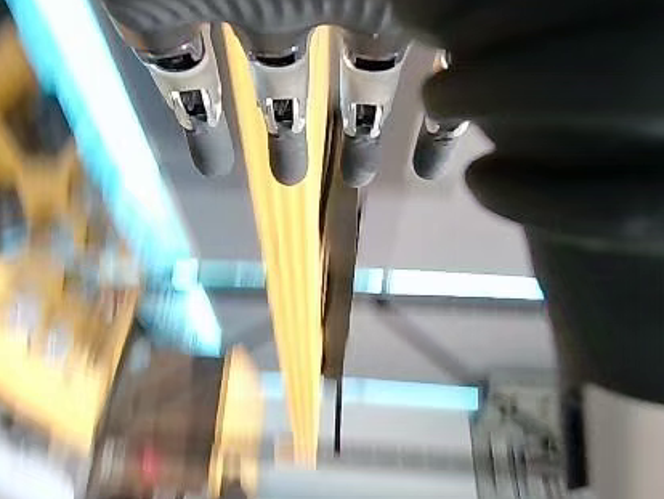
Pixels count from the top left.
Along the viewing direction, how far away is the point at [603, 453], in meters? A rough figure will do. 0.06 m
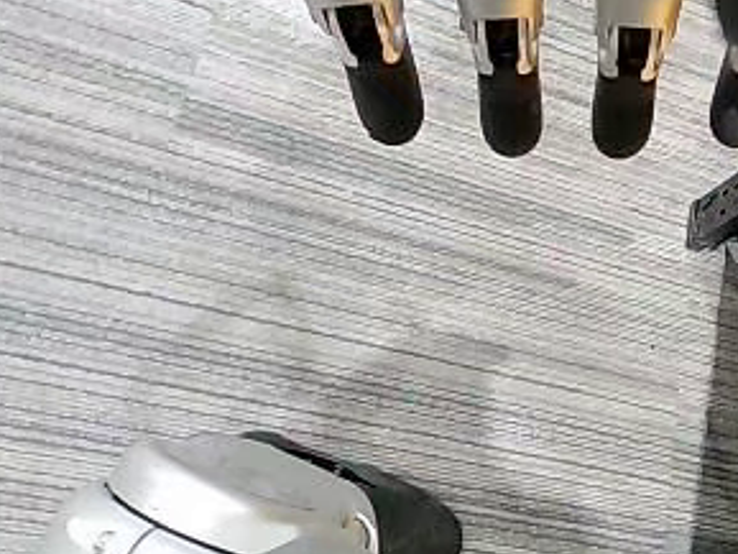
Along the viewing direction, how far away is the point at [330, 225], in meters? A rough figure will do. 0.64 m
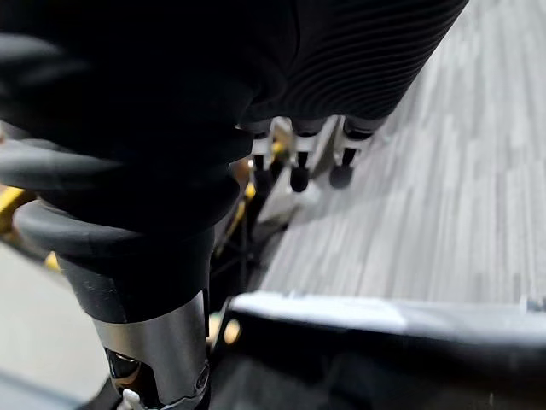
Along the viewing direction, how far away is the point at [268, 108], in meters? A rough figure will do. 0.08 m
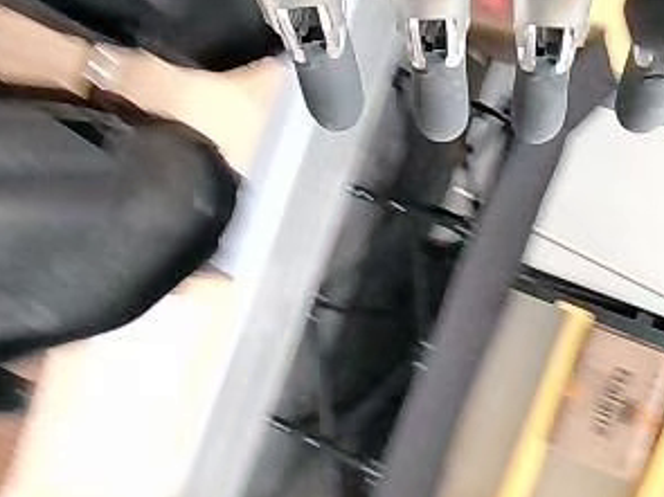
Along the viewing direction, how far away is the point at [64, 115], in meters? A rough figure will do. 0.33 m
